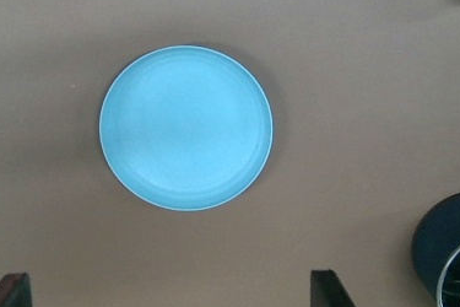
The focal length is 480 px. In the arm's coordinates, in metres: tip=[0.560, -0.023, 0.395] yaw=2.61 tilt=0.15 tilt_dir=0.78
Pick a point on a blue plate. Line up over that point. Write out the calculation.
Blue plate: pixel (185, 116)
Going straight down, the gripper lands at: (204, 68)
Gap right in the picture ≈ -0.023 m
Gap up in the picture ≈ -0.056 m
Picture right, in the arm's axes = (cos(yaw), sin(yaw)) = (cos(2.61), sin(2.61)) = (-0.862, 0.507)
Picture up, in the arm's axes = (-sin(yaw), cos(yaw)) = (-0.507, -0.862)
Move = gap right * picture right + gap up * picture up = -0.023 * (-0.862, 0.507) + (-0.056) * (-0.507, -0.862) = (0.048, 0.037) m
New position = tip + move = (0.560, -0.023) + (0.048, 0.037) = (0.608, 0.014) m
Distance to move = sqrt(0.048^2 + 0.037^2) = 0.061 m
Already lined up (within 0.02 m)? 0.061 >= 0.02, so no
